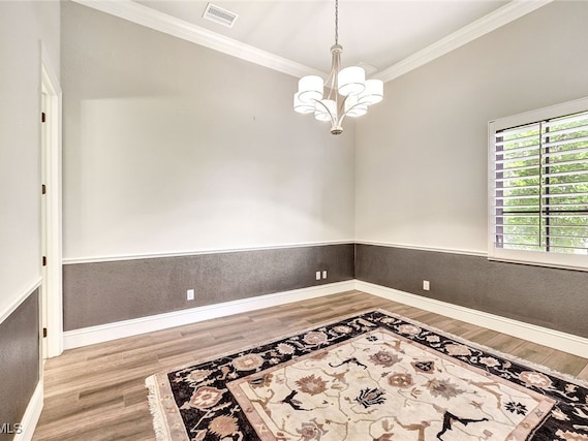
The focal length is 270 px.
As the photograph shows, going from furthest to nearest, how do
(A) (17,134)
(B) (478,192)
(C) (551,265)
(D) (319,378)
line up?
1. (B) (478,192)
2. (C) (551,265)
3. (D) (319,378)
4. (A) (17,134)

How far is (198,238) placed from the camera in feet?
10.7

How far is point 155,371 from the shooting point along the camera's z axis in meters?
2.20

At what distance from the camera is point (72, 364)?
2272 mm

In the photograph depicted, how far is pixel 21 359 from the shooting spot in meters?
1.41

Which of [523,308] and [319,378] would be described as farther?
[523,308]

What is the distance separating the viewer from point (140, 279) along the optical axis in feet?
9.50

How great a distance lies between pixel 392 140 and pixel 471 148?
1.14 metres

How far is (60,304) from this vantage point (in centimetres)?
242

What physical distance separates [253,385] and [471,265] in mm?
2952

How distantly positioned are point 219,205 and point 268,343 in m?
1.76

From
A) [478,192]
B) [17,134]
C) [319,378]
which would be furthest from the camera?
[478,192]

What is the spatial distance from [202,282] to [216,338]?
749mm

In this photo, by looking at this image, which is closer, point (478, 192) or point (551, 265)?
point (551, 265)

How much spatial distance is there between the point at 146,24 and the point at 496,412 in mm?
4700

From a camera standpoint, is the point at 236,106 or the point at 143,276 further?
the point at 236,106

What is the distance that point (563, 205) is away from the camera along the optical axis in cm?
266

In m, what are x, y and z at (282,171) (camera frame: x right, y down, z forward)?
(-0.18, -0.73, 3.97)

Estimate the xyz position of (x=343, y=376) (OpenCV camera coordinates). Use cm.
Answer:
(39, 127, 219)

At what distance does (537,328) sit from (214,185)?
3910 mm

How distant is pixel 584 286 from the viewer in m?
2.64

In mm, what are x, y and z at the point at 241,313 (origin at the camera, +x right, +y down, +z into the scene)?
(-720, 1247, 3542)

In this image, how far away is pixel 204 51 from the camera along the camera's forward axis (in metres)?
3.29
